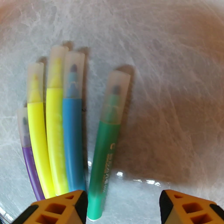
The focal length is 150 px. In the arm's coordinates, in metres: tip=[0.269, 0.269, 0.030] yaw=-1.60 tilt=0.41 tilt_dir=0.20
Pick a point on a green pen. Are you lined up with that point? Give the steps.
Green pen: pixel (107, 148)
Where the gripper would land: (126, 177)
Offset right in the picture ~ -0.013 m
Offset up in the picture ~ 0.028 m
Picture right, in the arm's axes = (cos(yaw), sin(yaw)) = (cos(-1.60), sin(-1.60)) = (-0.029, -1.000)
Picture up, in the arm's axes = (-sin(yaw), cos(yaw)) = (1.000, -0.029)
Move = offset right * picture right + offset up * picture up = -0.013 * (-0.029, -1.000) + 0.028 * (1.000, -0.029) = (0.028, 0.012) m
Goal = tip + move = (0.269, 0.269) + (0.028, 0.012) = (0.297, 0.281) m
Length of the move = sqrt(0.028**2 + 0.012**2) = 0.030 m
Lined up (within 0.02 m)? 0.030 >= 0.02, so no
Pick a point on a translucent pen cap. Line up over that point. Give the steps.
Translucent pen cap: pixel (116, 96)
Where the gripper would land: (126, 177)
Offset right in the picture ~ -0.007 m
Offset up in the picture ~ 0.065 m
Picture right, in the arm's axes = (cos(yaw), sin(yaw)) = (cos(-1.60), sin(-1.60)) = (-0.029, -1.000)
Picture up, in the arm's axes = (-sin(yaw), cos(yaw)) = (1.000, -0.029)
Move = offset right * picture right + offset up * picture up = -0.007 * (-0.029, -1.000) + 0.065 * (1.000, -0.029) = (0.065, 0.005) m
Goal = tip + move = (0.269, 0.269) + (0.065, 0.005) = (0.334, 0.274) m
Length of the move = sqrt(0.065**2 + 0.005**2) = 0.065 m
Lined up already (within 0.02 m)? 0.065 >= 0.02, so no
